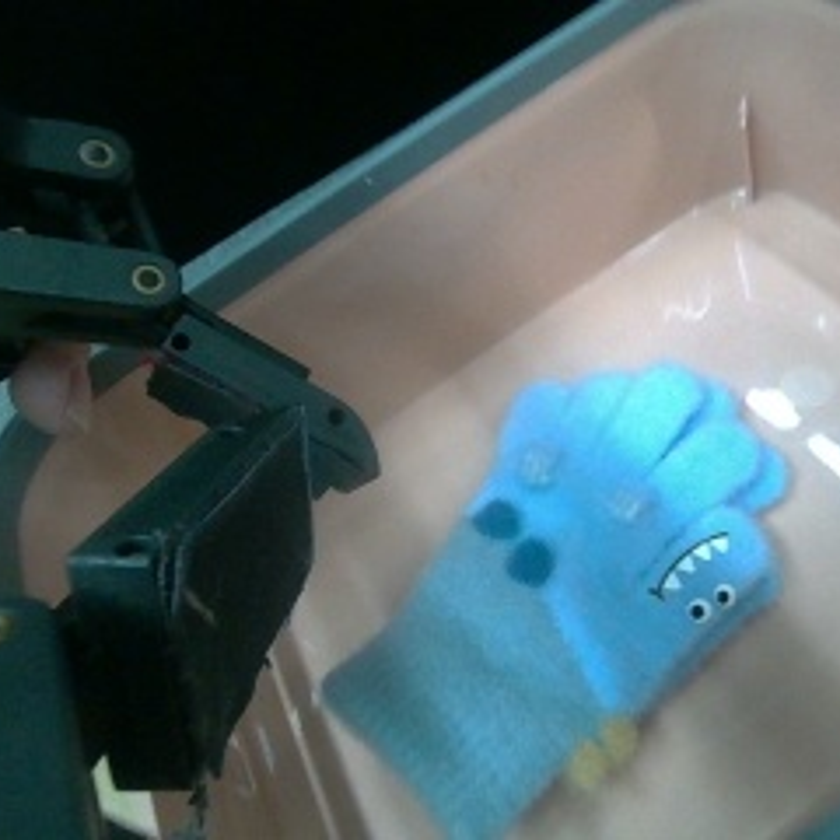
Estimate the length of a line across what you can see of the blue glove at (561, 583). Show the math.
Physical size ≈ 13.4 cm
Opposite edges: (387, 762), (737, 404)
Apparent size = √((737 - 387)² + (762 - 404)²) = 501 px
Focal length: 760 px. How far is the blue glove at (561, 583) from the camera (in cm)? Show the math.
Distance from the camera = focal length · physical size / apparent size = 760 · 13.4 / 501 = 20.3 cm
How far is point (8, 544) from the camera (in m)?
0.195
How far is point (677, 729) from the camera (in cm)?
19.3
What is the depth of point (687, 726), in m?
0.193
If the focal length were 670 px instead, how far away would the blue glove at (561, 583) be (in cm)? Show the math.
Distance from the camera = focal length · physical size / apparent size = 670 · 13.4 / 501 = 17.9 cm
